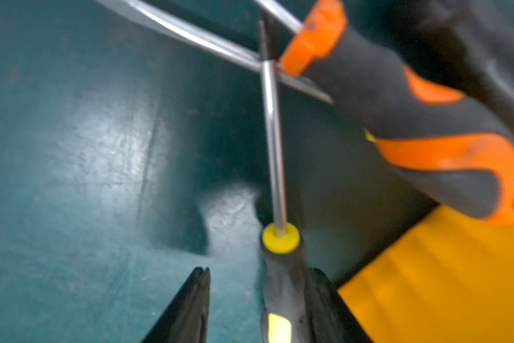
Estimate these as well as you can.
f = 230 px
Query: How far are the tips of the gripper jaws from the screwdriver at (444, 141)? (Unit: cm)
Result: approx. 8.0 centimetres
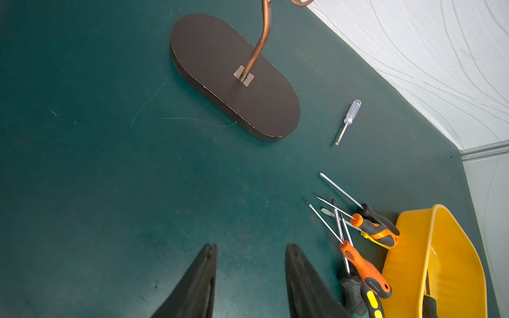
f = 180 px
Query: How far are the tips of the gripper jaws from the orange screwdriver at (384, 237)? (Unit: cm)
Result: approx. 29.2 centimetres
